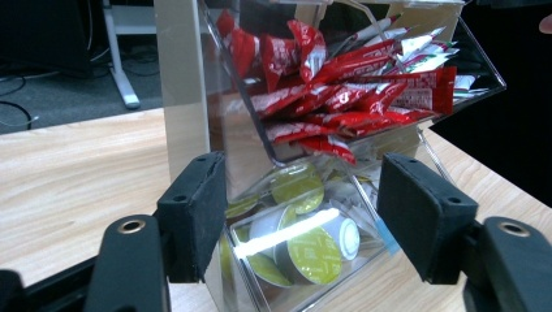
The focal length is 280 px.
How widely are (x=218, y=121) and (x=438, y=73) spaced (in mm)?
131

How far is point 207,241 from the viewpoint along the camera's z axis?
8.1 cm

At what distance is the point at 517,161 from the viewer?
86.2 centimetres

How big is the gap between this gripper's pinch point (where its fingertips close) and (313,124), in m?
0.026

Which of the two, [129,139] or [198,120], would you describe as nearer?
[198,120]

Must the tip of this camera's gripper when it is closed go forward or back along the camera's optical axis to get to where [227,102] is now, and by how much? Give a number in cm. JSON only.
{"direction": "forward", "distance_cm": 3.7}

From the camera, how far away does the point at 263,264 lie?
20.2cm

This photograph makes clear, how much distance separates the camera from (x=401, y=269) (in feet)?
1.073

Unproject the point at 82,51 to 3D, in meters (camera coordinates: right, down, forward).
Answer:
(-0.928, -0.504, 1.344)

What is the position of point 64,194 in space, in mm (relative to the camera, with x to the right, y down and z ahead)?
(-238, 43, 316)

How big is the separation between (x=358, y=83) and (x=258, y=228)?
0.129m

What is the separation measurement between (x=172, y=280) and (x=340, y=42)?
0.222 metres

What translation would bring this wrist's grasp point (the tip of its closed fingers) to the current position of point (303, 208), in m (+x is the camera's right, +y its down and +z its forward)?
(0.015, 0.039, 0.139)

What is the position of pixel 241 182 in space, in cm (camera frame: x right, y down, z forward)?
(-2.0, 1.5, 16.5)

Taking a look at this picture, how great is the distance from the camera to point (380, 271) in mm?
321

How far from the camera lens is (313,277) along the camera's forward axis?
210 millimetres

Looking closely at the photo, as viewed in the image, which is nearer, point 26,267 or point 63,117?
point 26,267

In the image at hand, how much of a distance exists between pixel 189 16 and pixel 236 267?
0.155 meters

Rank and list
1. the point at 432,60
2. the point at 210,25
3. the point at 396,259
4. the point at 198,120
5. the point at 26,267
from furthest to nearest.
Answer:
the point at 396,259 > the point at 26,267 > the point at 432,60 > the point at 198,120 > the point at 210,25

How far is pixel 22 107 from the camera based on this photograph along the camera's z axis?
134.3 cm

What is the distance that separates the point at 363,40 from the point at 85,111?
156.6cm

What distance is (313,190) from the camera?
10.70 inches

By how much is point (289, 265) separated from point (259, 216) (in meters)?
0.044

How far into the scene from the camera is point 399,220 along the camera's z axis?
8.8 cm

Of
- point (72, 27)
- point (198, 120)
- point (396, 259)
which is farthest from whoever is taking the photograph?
point (72, 27)

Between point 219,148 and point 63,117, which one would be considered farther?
point 63,117

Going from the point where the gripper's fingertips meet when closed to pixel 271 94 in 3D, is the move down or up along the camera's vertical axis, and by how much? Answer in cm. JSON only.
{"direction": "up", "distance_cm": 3.6}
